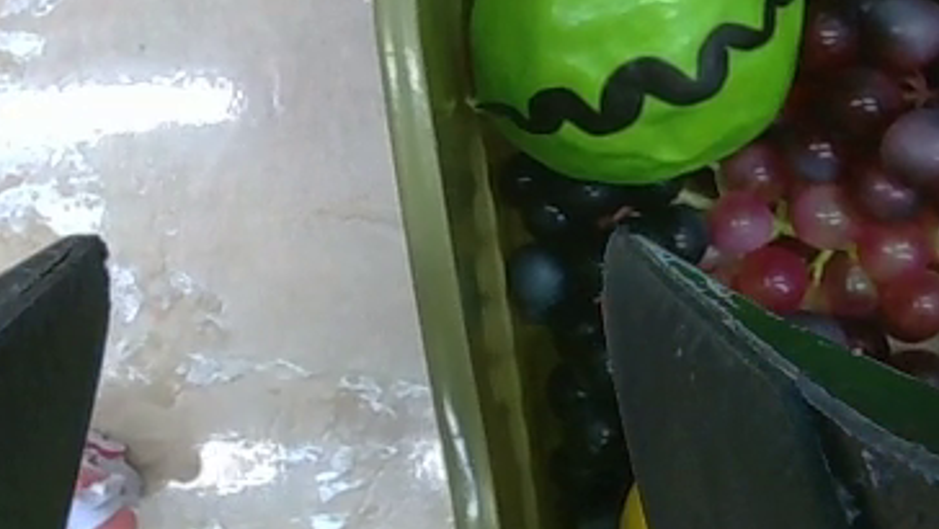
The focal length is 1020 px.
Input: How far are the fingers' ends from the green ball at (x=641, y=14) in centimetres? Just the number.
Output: 10.6
